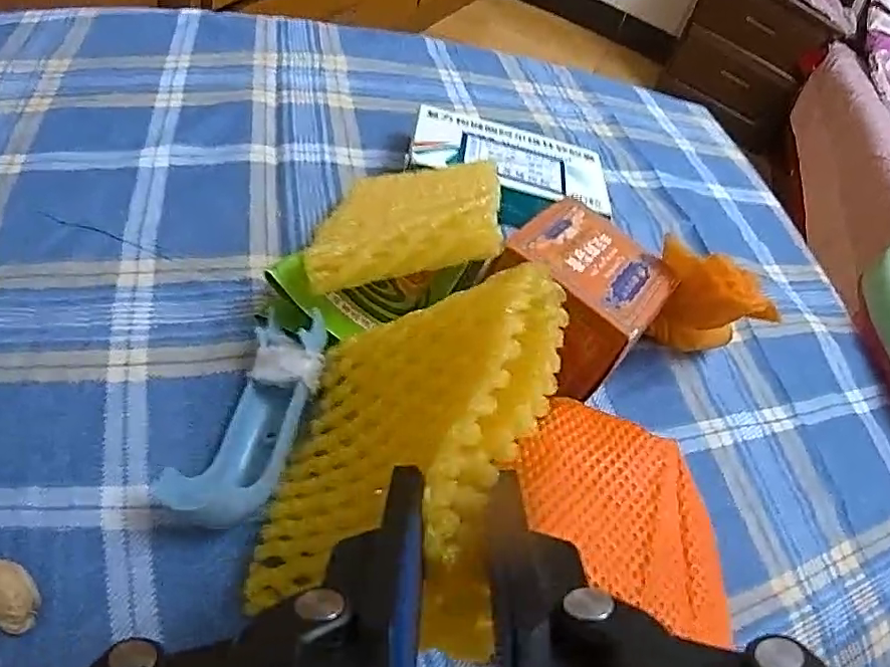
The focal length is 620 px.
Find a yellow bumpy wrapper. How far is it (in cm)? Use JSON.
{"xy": [406, 223], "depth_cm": 17.7}
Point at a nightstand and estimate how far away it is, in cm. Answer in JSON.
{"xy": [746, 37], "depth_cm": 152.9}
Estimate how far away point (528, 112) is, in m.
0.331
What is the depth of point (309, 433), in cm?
15.8
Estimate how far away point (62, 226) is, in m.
0.191
